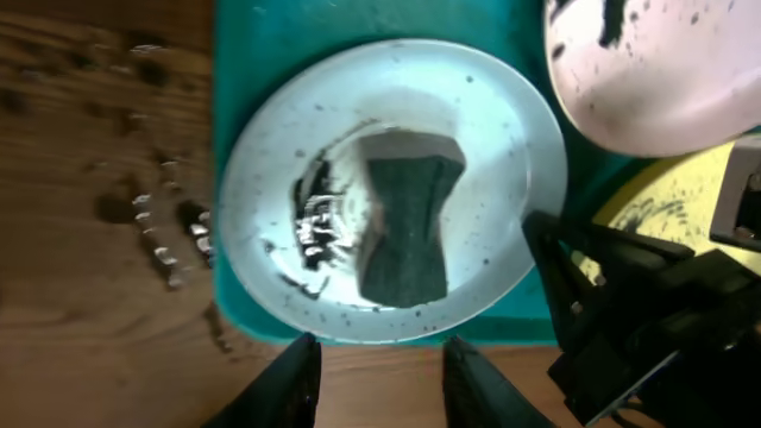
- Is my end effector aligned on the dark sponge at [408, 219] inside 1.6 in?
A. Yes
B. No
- A.
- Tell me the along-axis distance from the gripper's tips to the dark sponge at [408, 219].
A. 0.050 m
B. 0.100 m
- B.
